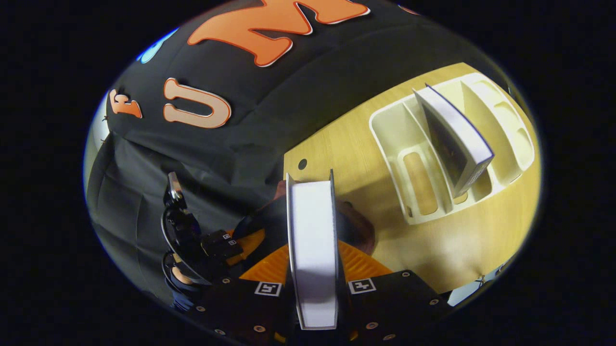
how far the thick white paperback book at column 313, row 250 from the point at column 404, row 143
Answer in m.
approx 0.369 metres
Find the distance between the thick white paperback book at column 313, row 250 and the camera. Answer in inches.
It's about 4.1 inches away.
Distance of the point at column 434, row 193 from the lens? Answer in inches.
Roughly 10.9 inches.
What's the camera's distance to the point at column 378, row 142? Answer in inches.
The camera is 10.1 inches from the point at column 378, row 142.
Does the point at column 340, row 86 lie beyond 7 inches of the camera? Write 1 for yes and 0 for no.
1
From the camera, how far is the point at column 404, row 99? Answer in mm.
Roughly 213 millimetres from the viewpoint.
